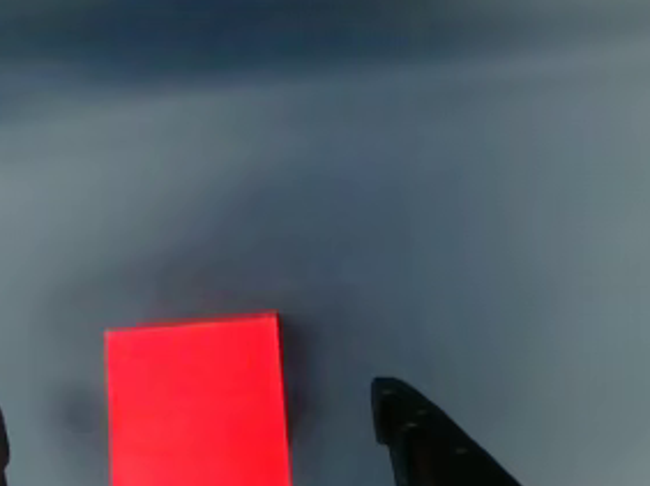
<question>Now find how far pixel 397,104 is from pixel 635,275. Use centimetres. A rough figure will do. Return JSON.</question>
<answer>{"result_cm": 8}</answer>
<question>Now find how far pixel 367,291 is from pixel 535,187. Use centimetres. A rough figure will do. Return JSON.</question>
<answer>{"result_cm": 6}</answer>
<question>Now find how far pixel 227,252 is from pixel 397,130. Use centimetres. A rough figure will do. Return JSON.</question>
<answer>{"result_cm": 6}</answer>
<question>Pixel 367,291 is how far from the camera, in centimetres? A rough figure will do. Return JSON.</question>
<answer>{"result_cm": 16}</answer>
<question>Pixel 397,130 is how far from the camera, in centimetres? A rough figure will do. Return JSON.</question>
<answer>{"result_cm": 16}</answer>
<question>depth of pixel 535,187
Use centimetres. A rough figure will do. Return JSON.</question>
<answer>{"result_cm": 17}</answer>
